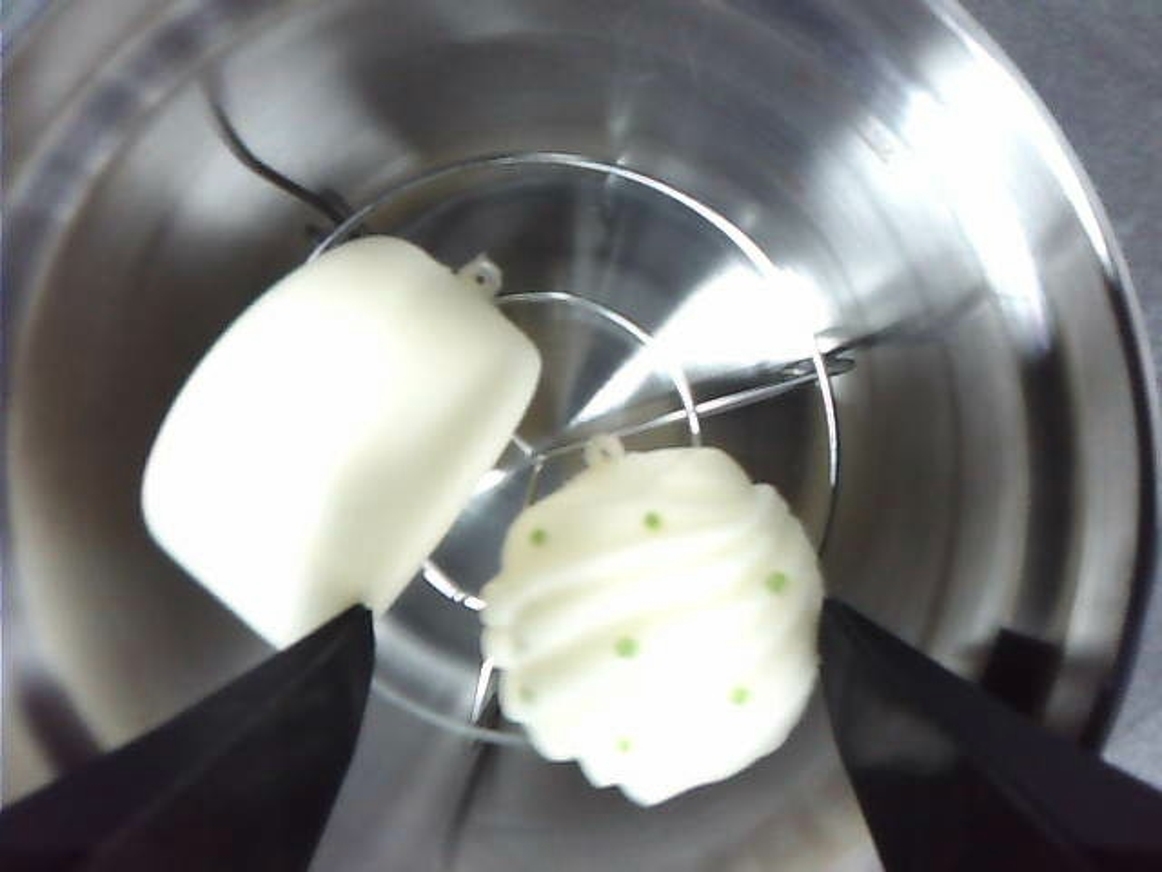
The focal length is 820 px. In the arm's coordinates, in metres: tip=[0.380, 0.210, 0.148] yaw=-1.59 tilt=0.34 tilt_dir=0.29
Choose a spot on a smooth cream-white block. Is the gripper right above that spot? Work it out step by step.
Smooth cream-white block: pixel (336, 442)
Spot straight below the gripper: (602, 630)
Error right in the picture ≈ -0.037 m
Error up in the picture ≈ 0.028 m
Picture right, in the arm's axes = (cos(yaw), sin(yaw)) = (cos(-1.59), sin(-1.59)) = (-0.019, -1.000)
Picture up, in the arm's axes = (-sin(yaw), cos(yaw)) = (1.000, -0.019)
Move = error right × picture right + error up × picture up = -0.037 × (-0.019, -1.000) + 0.028 × (1.000, -0.019) = (0.029, 0.036) m
Goal = tip + move = (0.380, 0.210) + (0.029, 0.036) = (0.409, 0.246) m
Length of the move = √(0.029² + 0.036²) = 0.046 m
Lined up (within 0.02 m)? 0.046 ≥ 0.02, so no
